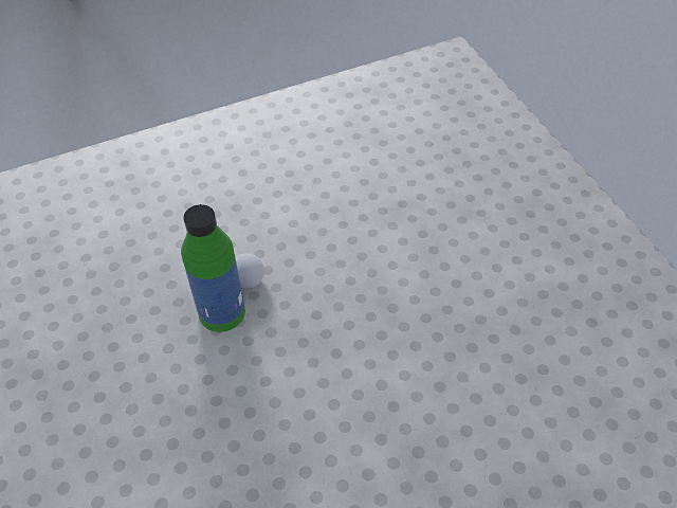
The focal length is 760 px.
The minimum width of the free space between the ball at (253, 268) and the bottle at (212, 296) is 0.5cm.
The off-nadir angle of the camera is 38 degrees.
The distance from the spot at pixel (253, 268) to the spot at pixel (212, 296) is 7.7cm.
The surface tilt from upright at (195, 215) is 90 degrees.
